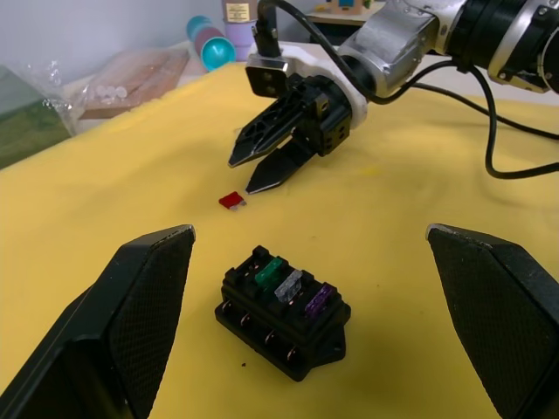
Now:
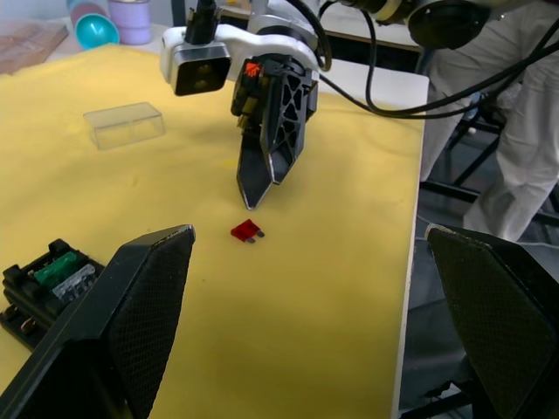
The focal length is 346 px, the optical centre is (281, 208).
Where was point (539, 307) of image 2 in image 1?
on the gripper
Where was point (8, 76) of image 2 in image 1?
[158, 100]
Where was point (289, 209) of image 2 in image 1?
[443, 216]
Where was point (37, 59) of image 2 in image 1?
[173, 83]
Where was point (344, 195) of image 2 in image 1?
[497, 201]
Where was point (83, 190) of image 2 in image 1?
[245, 200]
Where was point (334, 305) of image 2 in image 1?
hidden
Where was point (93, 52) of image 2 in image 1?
[216, 72]
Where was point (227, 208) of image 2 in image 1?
[381, 216]
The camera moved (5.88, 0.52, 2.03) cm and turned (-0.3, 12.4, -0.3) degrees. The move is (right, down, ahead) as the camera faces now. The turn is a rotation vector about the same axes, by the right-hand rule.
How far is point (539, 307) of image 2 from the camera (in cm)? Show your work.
In image 1: it moves with the camera, so can't triangulate
Depth ≈ 6.1 cm
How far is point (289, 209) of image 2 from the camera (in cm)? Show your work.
In image 1: (443, 216)
Lens distortion: small
Corrected for the turn = (443, 216) rotated by (0.3, -12.4, 0.3) degrees = (359, 214)
Parallax in x = 359 − 289 = 70 px
Pixels from centre = 359 − 281 = 78 px
Depth = (focal length × move right − pixels from centre × move ahead) / parallax = (346 × 5.88 − 78 × 2.03) / 70 = (2034.48 − 158.34) / 70 = 1876.14 / 70 = 26.8 cm
